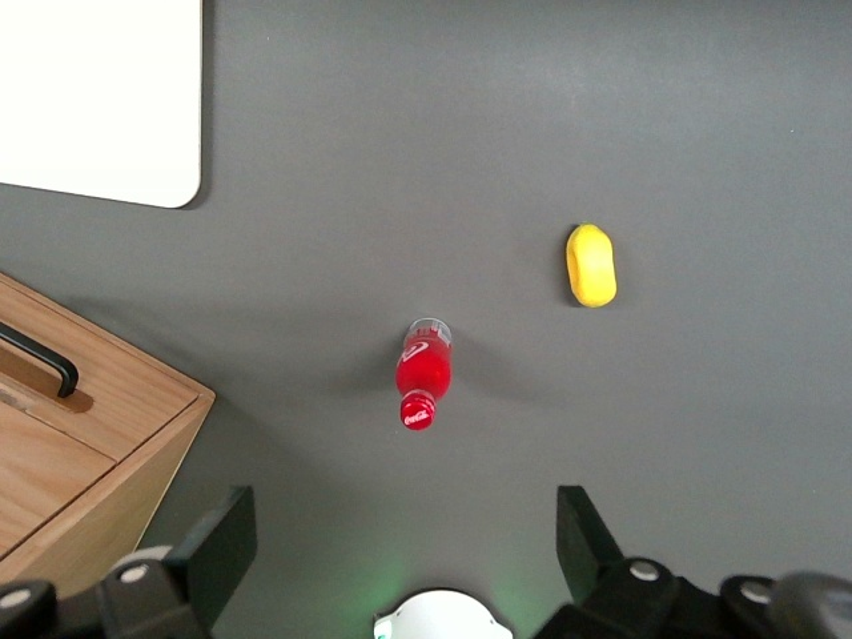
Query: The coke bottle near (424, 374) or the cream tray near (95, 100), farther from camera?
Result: the cream tray
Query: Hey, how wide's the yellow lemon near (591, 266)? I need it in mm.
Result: 48 mm
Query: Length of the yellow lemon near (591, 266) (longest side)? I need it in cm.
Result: 8.8 cm
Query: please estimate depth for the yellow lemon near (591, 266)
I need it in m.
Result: 0.505 m
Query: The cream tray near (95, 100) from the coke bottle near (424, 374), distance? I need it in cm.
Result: 44.0 cm
